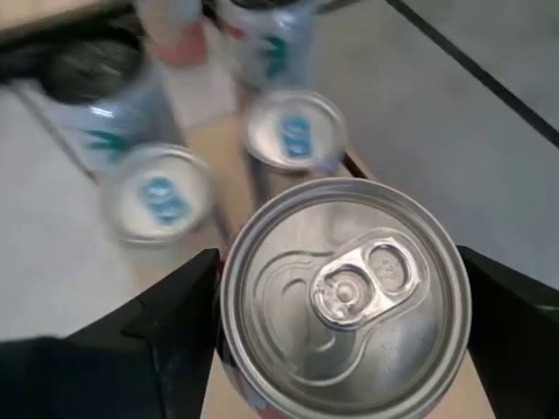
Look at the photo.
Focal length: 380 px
distance camera to pixel (269,171)	0.184 m.
pixel (331,133) or pixel (247,274) in front	Pixel (247,274).
pixel (330,73) depth value	1.614 m.
pixel (154,130)/pixel (316,356) farther from lens	Pixel (154,130).
estimated depth of pixel (375,69)	1.621 m.
line length pixel (154,130) to pixel (330,73)	1.547 m.
